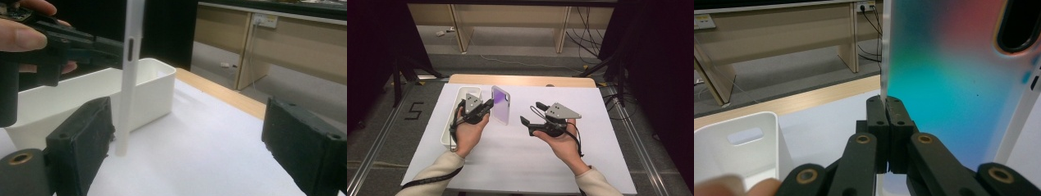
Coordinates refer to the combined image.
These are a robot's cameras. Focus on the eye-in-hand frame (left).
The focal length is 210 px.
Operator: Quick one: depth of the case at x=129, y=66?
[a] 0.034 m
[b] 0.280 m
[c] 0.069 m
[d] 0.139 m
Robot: [d]
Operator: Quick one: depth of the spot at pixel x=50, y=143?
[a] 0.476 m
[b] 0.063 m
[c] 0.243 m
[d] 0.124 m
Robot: [b]
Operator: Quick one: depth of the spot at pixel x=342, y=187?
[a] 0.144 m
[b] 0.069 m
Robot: [b]
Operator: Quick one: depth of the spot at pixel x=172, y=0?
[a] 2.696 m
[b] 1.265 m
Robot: [b]
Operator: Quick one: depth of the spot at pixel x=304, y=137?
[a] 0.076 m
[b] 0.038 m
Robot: [a]
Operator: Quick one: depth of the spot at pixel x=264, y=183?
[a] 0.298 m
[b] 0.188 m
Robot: [a]
